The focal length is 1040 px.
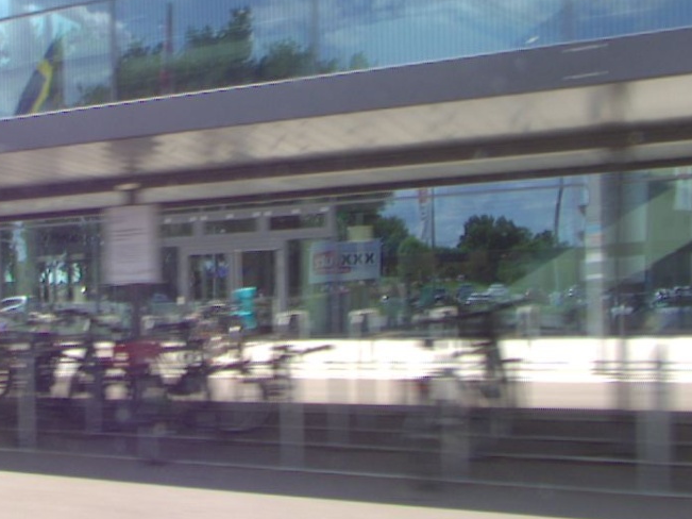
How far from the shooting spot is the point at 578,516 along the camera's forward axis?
6.70 m

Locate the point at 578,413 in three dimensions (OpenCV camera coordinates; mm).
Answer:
(2240, 1500, 11298)

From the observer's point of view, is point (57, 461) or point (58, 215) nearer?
point (57, 461)

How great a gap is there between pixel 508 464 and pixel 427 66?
320 cm

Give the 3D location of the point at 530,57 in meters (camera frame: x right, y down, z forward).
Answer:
(1.02, -1.13, 6.64)

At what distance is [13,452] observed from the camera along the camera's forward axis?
8.55 metres

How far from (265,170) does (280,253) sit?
15.5 meters

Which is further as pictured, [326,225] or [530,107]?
[326,225]

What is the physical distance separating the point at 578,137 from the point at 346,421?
3526mm

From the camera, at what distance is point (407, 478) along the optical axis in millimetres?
7619

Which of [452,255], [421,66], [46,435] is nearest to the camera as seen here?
[421,66]

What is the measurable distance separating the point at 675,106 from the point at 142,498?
4282 mm

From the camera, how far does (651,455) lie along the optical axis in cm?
886

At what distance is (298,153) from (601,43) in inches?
120

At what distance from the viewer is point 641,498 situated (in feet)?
23.7

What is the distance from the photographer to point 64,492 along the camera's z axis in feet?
22.9

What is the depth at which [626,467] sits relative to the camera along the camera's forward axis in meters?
8.33

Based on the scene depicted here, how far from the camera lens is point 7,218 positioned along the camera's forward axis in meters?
13.3

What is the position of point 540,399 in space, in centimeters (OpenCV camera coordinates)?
(208, 152, 1253)

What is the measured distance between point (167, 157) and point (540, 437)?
405cm

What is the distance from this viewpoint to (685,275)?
22721 millimetres

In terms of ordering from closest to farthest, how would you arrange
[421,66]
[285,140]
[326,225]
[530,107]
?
[421,66] < [530,107] < [285,140] < [326,225]
